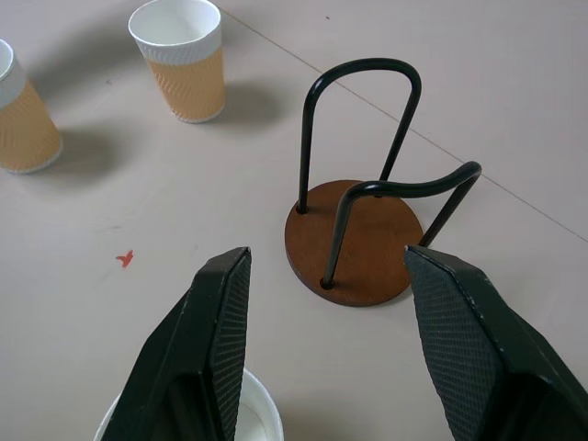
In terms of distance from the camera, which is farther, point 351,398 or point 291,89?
point 291,89

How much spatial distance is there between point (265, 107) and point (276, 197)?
0.108m

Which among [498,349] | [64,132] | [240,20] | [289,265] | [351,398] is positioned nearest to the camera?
[498,349]

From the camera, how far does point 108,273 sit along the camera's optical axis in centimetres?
26.3

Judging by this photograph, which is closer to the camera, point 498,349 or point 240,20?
point 498,349

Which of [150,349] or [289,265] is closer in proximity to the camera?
[150,349]

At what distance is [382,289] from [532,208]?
0.159 meters

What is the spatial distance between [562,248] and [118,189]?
1.188 ft

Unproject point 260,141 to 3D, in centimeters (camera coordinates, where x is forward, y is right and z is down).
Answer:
(33.3, -2.7, -7.4)

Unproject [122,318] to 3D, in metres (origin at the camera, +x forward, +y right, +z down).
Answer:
(0.247, -0.114, 0.066)

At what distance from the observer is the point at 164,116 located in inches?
13.74

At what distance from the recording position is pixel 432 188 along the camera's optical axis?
0.149 meters

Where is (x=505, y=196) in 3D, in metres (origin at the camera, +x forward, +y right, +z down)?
(0.308, 0.184, -0.022)

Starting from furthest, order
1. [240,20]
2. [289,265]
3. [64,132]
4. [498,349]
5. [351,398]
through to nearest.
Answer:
1. [240,20]
2. [64,132]
3. [289,265]
4. [351,398]
5. [498,349]

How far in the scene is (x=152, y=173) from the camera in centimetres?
31.2

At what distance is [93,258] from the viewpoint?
0.269 metres

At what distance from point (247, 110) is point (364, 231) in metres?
0.169

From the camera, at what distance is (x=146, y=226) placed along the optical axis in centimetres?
28.4

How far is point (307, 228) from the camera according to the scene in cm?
28.0

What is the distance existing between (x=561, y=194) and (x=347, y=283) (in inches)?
8.38

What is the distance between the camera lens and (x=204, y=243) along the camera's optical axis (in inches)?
10.91

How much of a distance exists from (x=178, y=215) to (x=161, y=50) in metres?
0.128

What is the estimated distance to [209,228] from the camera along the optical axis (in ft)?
0.932
